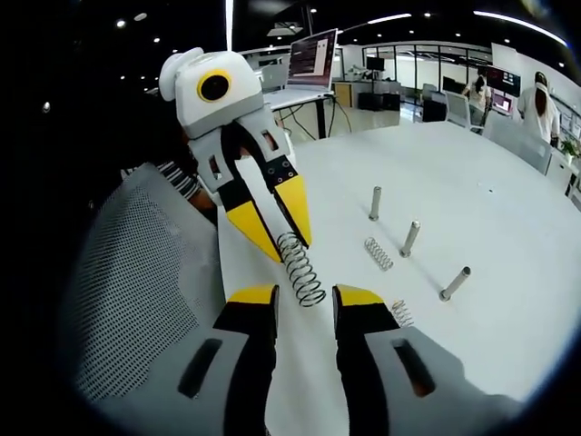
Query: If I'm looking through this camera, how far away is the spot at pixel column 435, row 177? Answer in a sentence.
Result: The estimated depth of the spot at pixel column 435, row 177 from the camera is 40.2 centimetres.
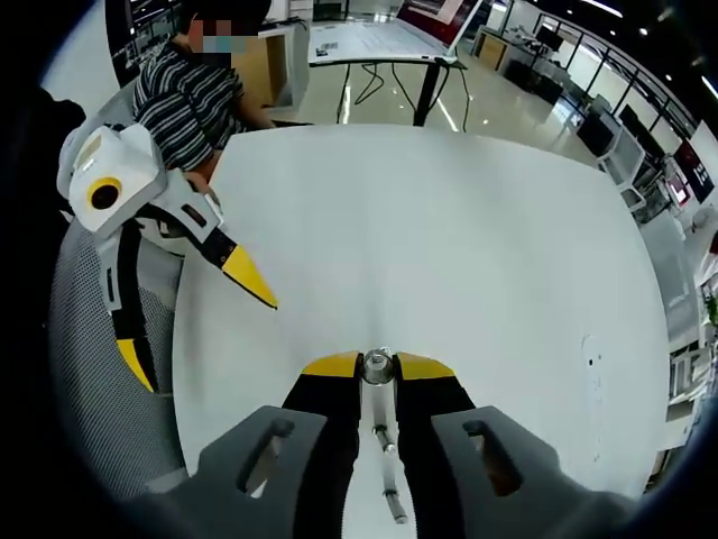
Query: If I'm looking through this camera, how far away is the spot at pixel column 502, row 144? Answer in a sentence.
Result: The estimated depth of the spot at pixel column 502, row 144 from the camera is 42.7 centimetres.
